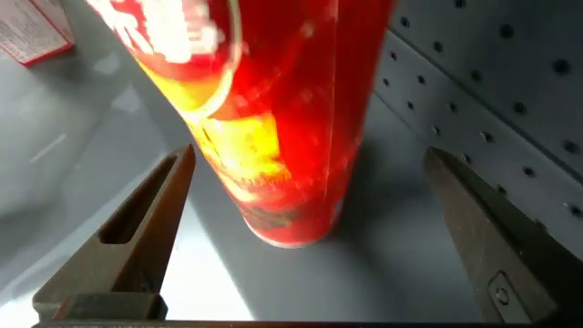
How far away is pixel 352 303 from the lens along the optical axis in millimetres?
171

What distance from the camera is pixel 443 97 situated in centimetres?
17.6

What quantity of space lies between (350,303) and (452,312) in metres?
0.055

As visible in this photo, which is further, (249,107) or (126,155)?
(126,155)

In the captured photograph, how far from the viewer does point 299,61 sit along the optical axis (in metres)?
0.054

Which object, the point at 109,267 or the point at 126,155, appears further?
the point at 126,155

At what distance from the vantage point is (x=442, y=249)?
0.584 ft

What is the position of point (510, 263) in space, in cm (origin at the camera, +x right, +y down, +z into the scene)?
(5.4, 2.5, 7.3)

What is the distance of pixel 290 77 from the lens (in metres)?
0.057

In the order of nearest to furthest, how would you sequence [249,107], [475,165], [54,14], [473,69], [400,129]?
[249,107], [473,69], [475,165], [400,129], [54,14]

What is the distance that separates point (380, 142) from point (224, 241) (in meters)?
0.128

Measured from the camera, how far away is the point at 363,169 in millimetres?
208

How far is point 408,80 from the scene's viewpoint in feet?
0.630

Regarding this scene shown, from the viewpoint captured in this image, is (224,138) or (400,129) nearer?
(224,138)

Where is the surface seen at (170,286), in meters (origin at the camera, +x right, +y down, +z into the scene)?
(-0.076, 0.078, 0.186)

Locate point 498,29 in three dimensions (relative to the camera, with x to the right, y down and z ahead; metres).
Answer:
(0.091, -0.058, 0.129)

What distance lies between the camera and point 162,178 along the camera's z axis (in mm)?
99

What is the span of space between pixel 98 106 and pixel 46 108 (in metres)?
0.054

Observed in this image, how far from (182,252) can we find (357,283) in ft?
0.371

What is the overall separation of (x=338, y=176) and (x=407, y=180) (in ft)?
0.370

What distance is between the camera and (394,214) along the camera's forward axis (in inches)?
7.49

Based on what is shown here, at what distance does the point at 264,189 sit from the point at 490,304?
0.072m

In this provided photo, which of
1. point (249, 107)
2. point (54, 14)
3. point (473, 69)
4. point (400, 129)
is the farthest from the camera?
point (54, 14)
